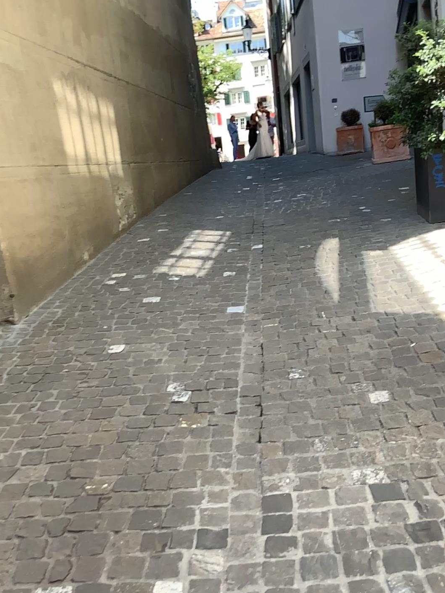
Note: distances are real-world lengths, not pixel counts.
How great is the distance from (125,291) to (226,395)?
1893mm

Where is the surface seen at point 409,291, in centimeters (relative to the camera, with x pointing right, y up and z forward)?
(110, 3, 396)

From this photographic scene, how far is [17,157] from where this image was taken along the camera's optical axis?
177 inches

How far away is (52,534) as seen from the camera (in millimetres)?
2193

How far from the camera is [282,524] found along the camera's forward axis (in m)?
2.12

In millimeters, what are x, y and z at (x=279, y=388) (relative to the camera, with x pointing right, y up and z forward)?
(260, -418, 3049)

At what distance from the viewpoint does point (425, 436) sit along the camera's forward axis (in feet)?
8.09

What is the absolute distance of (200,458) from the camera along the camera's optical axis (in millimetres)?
2562

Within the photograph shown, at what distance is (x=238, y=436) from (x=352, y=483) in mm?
571

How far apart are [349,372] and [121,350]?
1267 millimetres

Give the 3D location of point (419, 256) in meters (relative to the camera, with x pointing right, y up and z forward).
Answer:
(1.33, 0.27, 4.56)

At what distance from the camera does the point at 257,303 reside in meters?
4.20

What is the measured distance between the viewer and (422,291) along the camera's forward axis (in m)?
3.91

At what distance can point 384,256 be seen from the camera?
472cm

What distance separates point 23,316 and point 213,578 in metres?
2.85

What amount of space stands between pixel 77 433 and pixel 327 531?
121 centimetres

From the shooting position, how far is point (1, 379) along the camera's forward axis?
11.3ft
